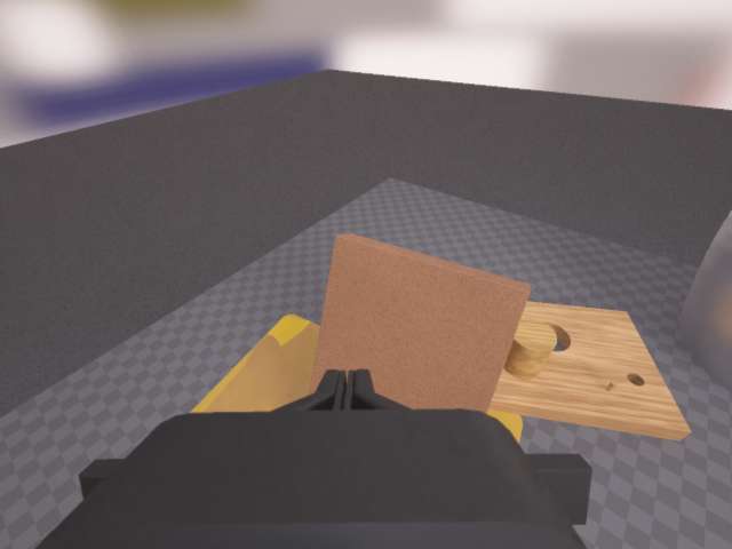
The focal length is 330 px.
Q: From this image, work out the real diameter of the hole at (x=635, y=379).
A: 1.5 cm
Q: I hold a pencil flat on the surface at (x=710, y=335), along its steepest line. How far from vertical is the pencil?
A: 12°
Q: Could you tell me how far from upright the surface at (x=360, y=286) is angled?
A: 28°
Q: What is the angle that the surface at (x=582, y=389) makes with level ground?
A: 0°
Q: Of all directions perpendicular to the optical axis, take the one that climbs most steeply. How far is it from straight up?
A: 41°
